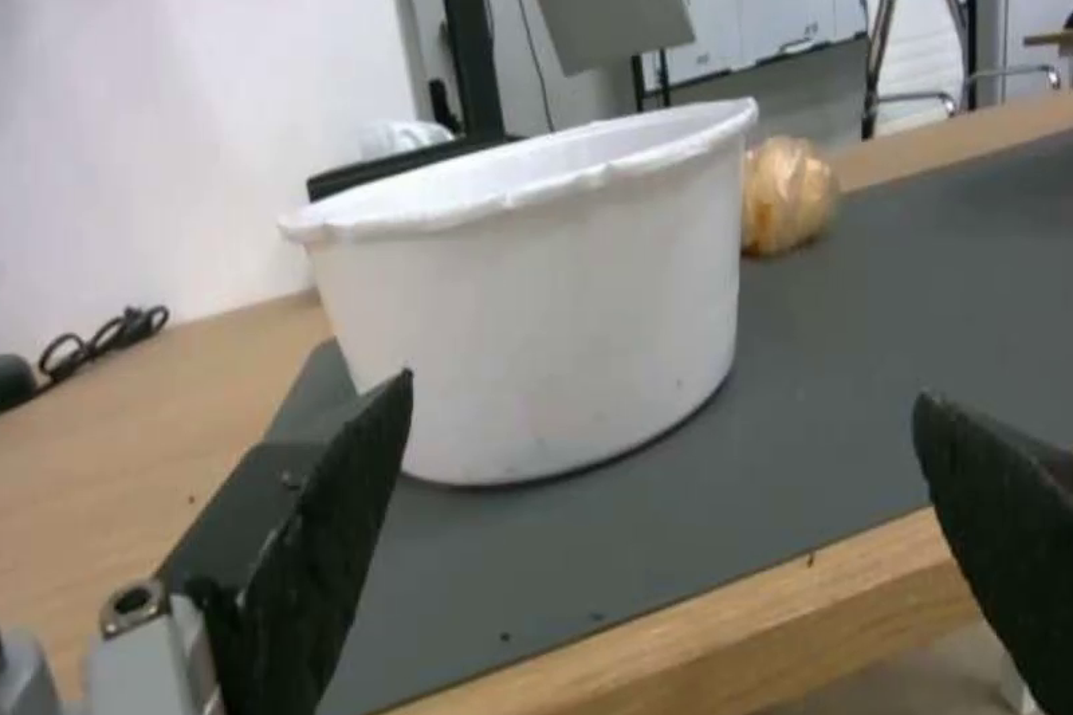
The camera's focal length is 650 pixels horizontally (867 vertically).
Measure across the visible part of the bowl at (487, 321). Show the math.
Actual span ≈ 17.2 cm
Opposite edges: (346, 360), (737, 254)
Apparent span = √((737 - 346)² + (360 - 254)²) = 405 px
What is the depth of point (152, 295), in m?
0.727
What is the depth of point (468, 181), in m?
0.406
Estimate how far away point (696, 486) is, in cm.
25.5
